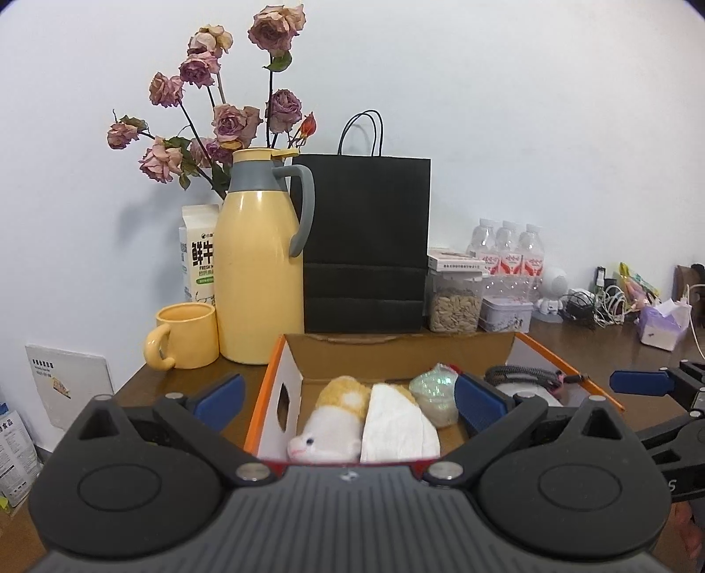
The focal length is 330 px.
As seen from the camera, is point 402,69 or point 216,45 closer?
point 216,45

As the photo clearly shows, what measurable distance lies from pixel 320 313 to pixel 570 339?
0.52m

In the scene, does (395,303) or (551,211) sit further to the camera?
(551,211)

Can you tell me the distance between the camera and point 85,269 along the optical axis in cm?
66.4

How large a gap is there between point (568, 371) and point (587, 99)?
0.81 metres

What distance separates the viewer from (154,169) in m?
0.41

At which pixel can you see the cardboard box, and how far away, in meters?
[397,353], 0.418 meters

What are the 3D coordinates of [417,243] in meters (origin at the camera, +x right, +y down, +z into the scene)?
(0.122, -0.093, 0.582)

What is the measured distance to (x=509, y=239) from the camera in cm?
68.5

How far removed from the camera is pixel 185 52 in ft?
1.80

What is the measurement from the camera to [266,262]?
17.21 inches

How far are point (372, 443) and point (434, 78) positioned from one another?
72.2 centimetres

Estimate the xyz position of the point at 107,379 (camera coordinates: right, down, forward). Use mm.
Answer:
(-698, 244, 736)

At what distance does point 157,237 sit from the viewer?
0.66m

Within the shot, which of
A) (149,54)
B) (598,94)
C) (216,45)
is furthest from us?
(598,94)

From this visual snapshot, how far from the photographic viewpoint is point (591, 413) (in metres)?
0.07

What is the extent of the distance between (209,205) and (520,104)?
731 mm

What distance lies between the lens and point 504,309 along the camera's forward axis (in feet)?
1.97
